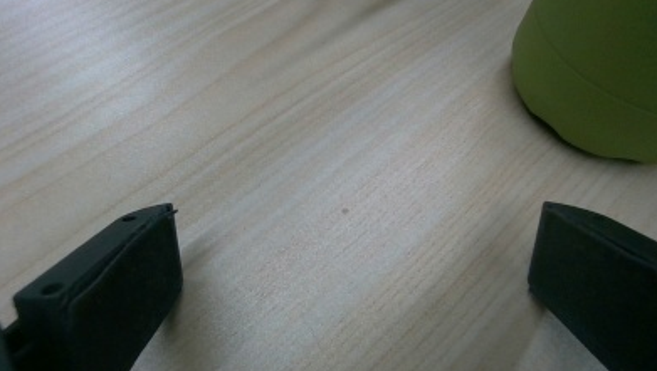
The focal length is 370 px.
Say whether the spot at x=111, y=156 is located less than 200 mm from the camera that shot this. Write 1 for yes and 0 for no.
1
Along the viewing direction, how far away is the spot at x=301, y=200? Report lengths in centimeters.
I'd say 10.8 cm.
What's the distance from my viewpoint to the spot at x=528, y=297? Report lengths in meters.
Close to 0.096 m.
